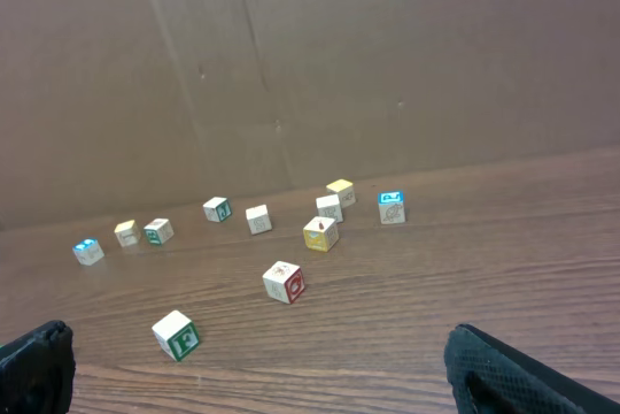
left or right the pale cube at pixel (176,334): left
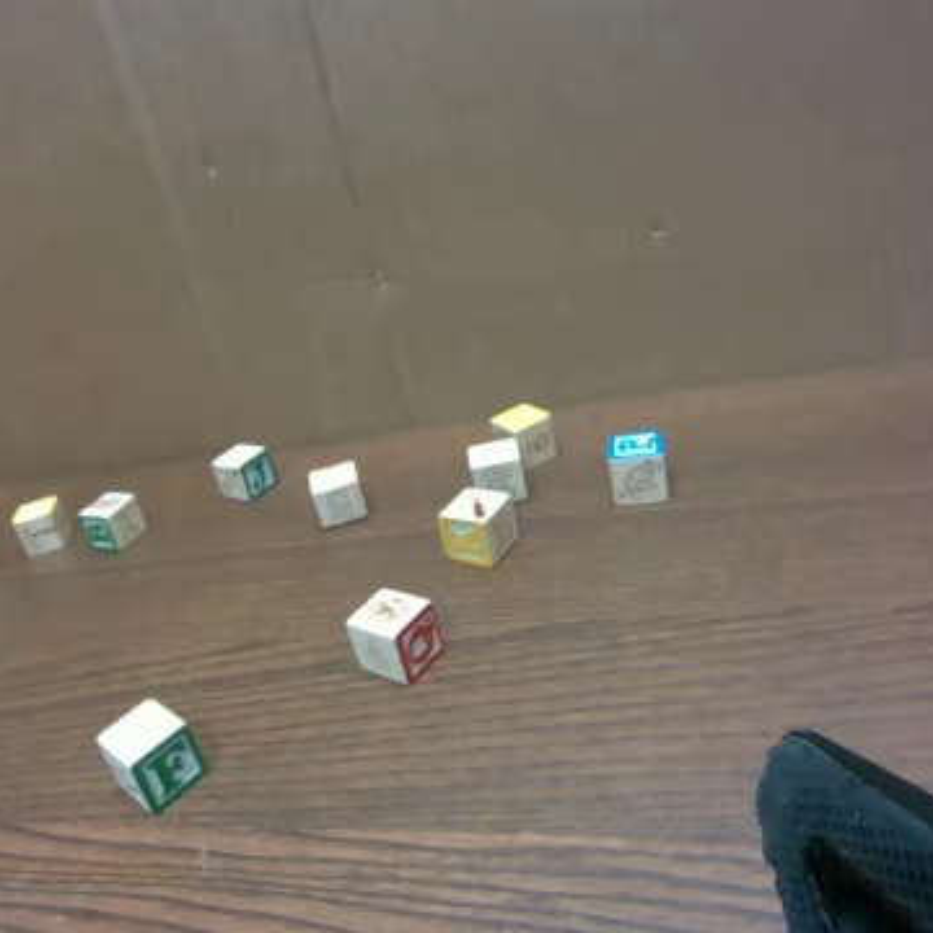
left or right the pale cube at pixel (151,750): left
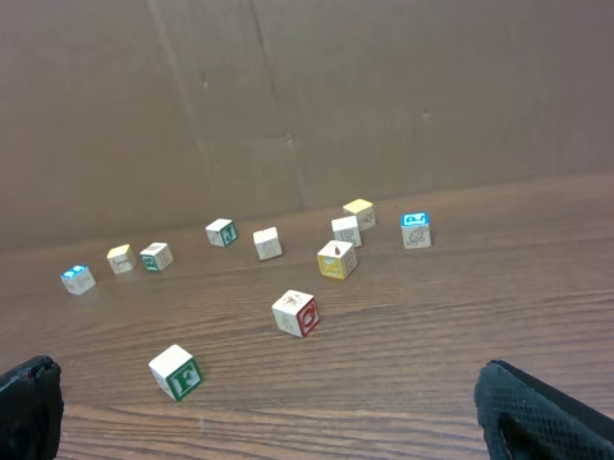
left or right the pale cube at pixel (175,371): left
